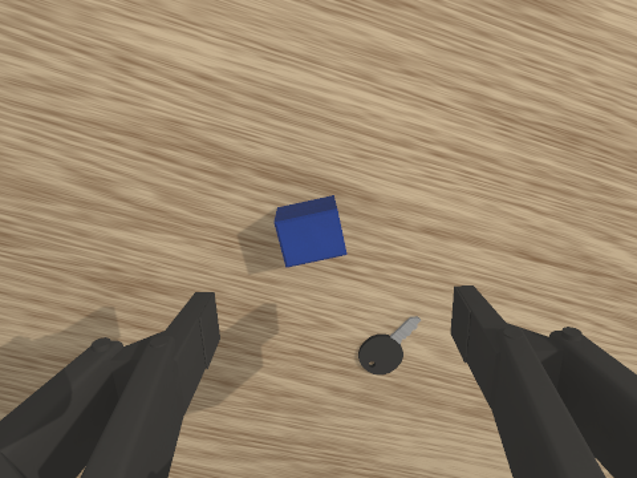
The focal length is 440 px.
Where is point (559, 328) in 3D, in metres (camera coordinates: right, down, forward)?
(0.142, 0.053, 0.259)

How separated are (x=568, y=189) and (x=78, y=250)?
0.852 feet

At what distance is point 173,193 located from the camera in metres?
0.227

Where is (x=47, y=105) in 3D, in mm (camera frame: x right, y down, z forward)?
(-128, -63, 212)

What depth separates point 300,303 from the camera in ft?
0.818

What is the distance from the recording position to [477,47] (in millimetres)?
208

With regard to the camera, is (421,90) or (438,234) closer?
(421,90)

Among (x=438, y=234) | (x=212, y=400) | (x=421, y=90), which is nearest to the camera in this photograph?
(x=421, y=90)

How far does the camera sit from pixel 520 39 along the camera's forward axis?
20.8cm

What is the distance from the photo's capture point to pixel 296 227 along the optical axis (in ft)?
0.672

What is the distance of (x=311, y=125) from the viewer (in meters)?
0.218

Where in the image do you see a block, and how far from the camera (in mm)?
[309, 231], 206 mm

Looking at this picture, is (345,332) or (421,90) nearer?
(421,90)

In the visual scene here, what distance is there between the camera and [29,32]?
20.2cm

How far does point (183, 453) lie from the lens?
28.1 cm

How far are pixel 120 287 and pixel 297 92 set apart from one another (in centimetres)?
14.1

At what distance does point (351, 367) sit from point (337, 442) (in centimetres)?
5.7

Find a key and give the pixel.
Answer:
[385,348]

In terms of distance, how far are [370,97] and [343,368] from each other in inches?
6.06
